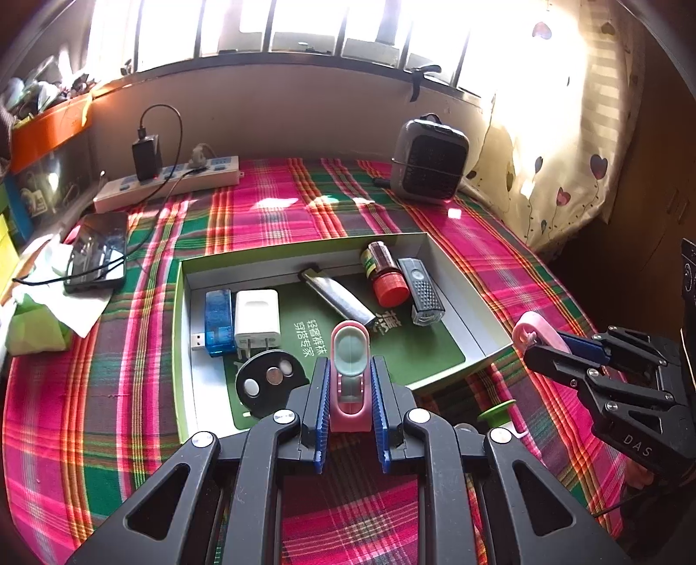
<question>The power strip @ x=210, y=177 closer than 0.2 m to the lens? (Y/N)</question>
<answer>N</answer>
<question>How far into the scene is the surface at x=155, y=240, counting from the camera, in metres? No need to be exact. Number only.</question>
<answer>0.25</answer>
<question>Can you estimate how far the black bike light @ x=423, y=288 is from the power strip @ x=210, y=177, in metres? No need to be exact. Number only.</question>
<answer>0.33</answer>
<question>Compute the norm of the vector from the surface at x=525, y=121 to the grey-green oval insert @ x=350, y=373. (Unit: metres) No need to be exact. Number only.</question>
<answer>0.68</answer>
